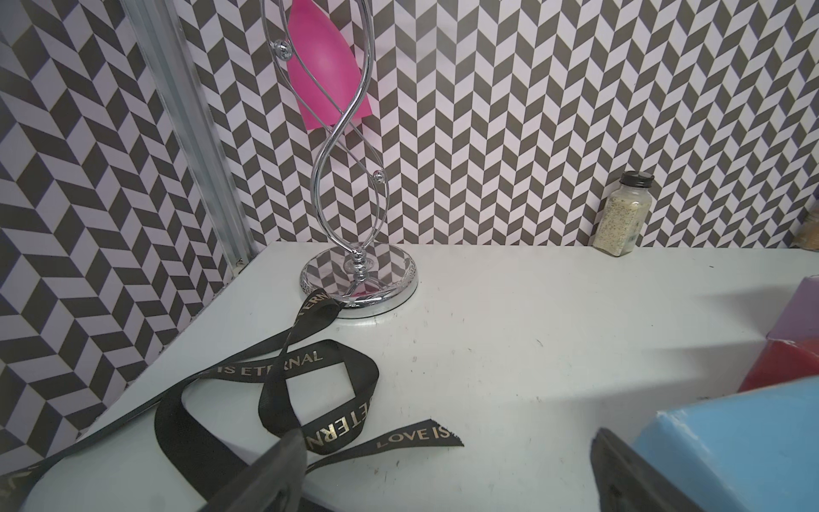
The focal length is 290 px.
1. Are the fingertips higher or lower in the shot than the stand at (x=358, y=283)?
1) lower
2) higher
1
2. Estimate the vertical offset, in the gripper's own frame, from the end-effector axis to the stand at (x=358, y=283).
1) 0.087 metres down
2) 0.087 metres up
1
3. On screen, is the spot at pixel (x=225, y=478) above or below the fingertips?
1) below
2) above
1
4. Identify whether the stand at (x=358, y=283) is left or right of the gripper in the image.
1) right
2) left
2
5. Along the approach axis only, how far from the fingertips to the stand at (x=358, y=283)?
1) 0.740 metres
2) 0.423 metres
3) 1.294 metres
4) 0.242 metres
4
